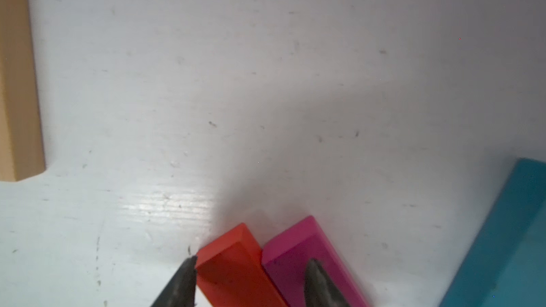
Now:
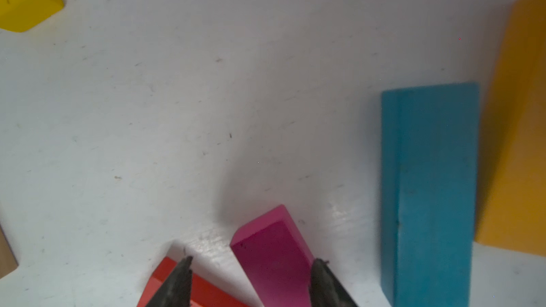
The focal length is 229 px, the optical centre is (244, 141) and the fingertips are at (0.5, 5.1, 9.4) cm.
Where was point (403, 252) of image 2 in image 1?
out of view
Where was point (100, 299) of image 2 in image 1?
[132, 242]
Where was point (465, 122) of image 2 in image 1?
out of view
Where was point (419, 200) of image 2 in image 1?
[525, 273]
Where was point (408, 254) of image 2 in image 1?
out of view
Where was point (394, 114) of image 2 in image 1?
[531, 185]
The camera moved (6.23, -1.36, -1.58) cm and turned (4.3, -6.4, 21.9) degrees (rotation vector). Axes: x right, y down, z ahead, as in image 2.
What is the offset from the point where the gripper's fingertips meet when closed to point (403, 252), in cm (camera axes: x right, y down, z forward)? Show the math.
Same point in image 1: out of view, so can't triangulate
Depth by eye: about 9.5 cm
Right of the camera: about 6.7 cm
Down from the camera: about 4.3 cm
From the fingertips = (right, down, depth) - fingertips = (6.7, 4.3, 9.5) - (0.5, 5.1, 9.4) = (6.2, -0.8, 0.1) cm
Would closing now pinch that exact spot? no
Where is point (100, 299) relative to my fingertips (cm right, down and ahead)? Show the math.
Same point in image 1: (132, 242)
Lens distortion: small
Without the rotation = (132, 242) rotated by (-4.3, 6.4, -21.9) degrees = (206, 289)
Shift in x = 206 - 100 = 106 px
Pixels from centre = 206 - 244 = -38 px
Depth = (focal length * move right - pixels from centre * move ahead) / shift = (229 * 6.23 - (-38) * (-1.58)) / 106 = (1426.67 - 60.04) / 106 = 1366.63 / 106 = 12.9 cm
Right of the camera: about -8.2 cm
Down from the camera: about 8.3 cm
From the fingertips = (right, down, depth) - fingertips = (-8.2, 8.3, 12.9) - (0.5, 5.1, 9.4) = (-8.7, 3.2, 3.5) cm
Would closing now pinch that exact spot? no
